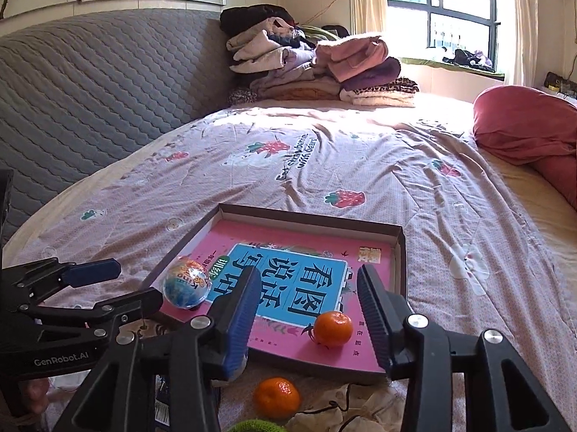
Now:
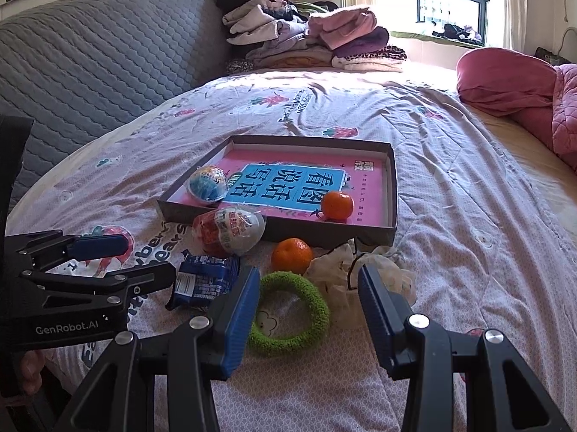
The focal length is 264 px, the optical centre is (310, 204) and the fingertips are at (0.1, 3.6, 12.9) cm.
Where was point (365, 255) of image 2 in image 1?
[357, 418]
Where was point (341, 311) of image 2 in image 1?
out of view
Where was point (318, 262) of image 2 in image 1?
[303, 419]
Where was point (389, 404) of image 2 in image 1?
out of view
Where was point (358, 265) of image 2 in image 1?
[346, 431]
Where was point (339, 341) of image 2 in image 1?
out of view
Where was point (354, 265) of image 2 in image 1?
[343, 430]
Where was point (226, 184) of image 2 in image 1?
[208, 277]
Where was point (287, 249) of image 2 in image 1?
[270, 395]
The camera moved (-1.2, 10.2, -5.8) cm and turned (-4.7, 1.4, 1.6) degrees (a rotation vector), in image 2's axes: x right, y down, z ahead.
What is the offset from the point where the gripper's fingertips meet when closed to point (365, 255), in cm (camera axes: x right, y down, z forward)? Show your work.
Same point in image 1: (357, 418)
Lens distortion: too large to triangulate
Depth by eye ≈ 21.2 cm
Right of the camera ≈ 4.5 cm
Down from the camera ≈ 4.3 cm
Offset = (right, down, depth) − fingertips = (4.5, 4.3, 21.2) − (0.1, 3.6, 12.9) = (4.4, 0.7, 8.3) cm
Would closing now pinch that exact spot? no
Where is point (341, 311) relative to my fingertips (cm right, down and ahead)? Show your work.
Same point in image 1: out of view, so can't triangulate
Depth by eye ≈ 19.6 cm
Right of the camera ≈ 2.4 cm
Down from the camera ≈ 8.5 cm
Offset = (right, down, depth) − fingertips = (2.4, 8.5, 19.6) − (0.1, 3.6, 12.9) = (2.3, 4.9, 6.7) cm
Would closing now pinch that exact spot? no
